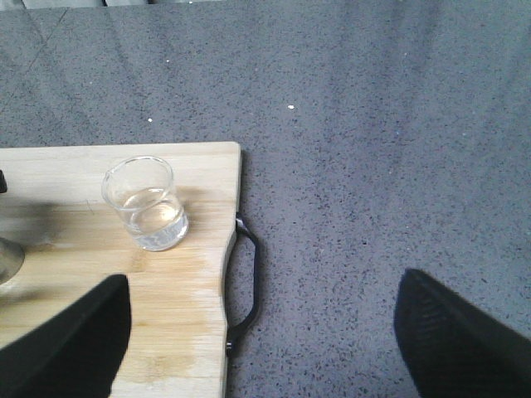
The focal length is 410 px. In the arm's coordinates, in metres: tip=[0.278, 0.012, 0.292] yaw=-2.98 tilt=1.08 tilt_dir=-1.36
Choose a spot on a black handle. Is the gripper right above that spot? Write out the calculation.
Black handle: at (236, 331)
Where the gripper would land: below the image
Gap right in the image ~ -0.038 m
Gap up in the image ~ 0.058 m
Image right, in the arm's axes = (cos(yaw), sin(yaw)) = (cos(-2.98), sin(-2.98)) = (-0.987, -0.161)
Image up, in the arm's axes = (-sin(yaw), cos(yaw)) = (0.161, -0.987)
Move = gap right * image right + gap up * image up = -0.038 * (-0.987, -0.161) + 0.058 * (0.161, -0.987) = (0.047, -0.051) m
Target = tip + move = (0.278, 0.012) + (0.047, -0.051) = (0.325, -0.039) m
Distance to move = sqrt(0.047**2 + (-0.051)**2) = 0.069 m
Lined up (within 0.02 m)? 0.069 >= 0.02, so no
